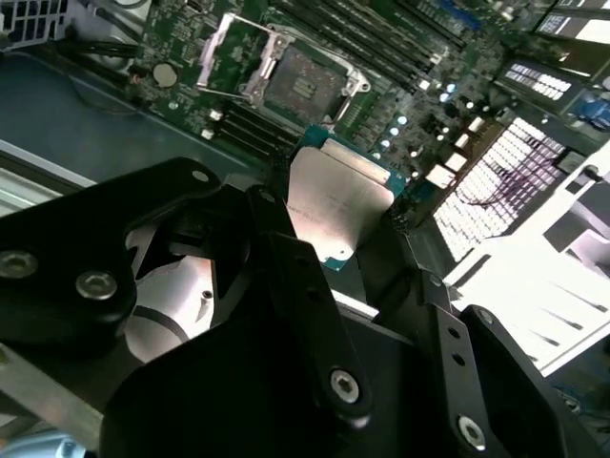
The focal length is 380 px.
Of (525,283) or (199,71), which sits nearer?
(199,71)

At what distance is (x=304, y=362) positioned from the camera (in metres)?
0.06

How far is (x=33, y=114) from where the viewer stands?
273 millimetres

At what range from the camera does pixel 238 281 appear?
9.5cm

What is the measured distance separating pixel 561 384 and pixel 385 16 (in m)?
2.20

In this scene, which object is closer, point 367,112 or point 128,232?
point 128,232

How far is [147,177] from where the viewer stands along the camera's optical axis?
0.308 ft

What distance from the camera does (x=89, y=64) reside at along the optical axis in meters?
0.35

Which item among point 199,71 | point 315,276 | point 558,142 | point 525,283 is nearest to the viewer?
point 315,276

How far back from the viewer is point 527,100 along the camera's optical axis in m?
0.28

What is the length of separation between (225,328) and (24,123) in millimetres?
276

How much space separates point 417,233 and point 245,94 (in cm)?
20.4

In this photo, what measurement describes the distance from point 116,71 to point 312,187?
307 millimetres

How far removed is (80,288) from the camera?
0.202ft

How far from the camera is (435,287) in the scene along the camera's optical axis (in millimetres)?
115

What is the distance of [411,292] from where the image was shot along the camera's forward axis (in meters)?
0.11

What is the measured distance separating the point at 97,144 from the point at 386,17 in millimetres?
251

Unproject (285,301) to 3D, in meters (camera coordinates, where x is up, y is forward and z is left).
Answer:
(-0.015, 0.075, 0.004)

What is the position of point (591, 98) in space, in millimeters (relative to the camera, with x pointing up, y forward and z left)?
(80, 233, -179)

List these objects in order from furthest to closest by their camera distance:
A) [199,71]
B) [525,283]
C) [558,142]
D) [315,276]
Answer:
[525,283], [199,71], [558,142], [315,276]

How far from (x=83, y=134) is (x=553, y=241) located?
47.0 cm

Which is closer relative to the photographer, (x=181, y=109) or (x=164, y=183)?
(x=164, y=183)

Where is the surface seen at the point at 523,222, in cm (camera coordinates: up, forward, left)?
(0.3, 23.9, -14.0)
